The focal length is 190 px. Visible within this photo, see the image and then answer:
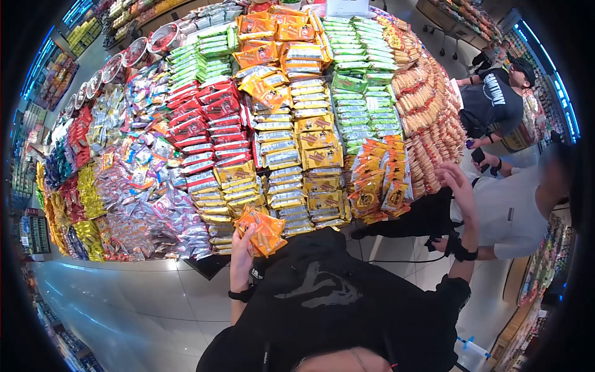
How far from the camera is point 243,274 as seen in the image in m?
0.454

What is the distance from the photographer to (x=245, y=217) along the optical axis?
48.4cm

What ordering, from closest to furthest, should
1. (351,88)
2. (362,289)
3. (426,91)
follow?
(362,289), (351,88), (426,91)

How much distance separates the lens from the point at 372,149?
0.615 m

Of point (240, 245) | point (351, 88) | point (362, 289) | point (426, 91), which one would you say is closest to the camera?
point (362, 289)

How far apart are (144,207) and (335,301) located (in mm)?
786

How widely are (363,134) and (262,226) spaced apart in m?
0.483

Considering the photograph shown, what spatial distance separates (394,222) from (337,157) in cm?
106.8

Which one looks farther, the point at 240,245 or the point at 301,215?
the point at 301,215

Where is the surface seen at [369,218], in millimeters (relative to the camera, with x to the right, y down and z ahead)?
(302, 132, 727)

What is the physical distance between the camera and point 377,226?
150.7 centimetres

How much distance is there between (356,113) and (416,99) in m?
0.359

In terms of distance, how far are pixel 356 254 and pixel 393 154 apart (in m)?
1.241

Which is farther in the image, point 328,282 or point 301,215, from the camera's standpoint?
point 301,215

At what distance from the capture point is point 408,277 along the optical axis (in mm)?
1574

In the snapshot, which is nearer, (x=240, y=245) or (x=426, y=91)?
(x=240, y=245)

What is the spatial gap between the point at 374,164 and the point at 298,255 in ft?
1.320

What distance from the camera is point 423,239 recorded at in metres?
1.586

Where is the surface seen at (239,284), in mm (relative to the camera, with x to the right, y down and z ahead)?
(-148, 263, 442)

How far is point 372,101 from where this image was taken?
670 mm

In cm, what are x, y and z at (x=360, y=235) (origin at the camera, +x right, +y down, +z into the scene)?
(57.4, 44.2, 157.1)

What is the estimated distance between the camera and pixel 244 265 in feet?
1.504

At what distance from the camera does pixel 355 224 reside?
1.567 meters
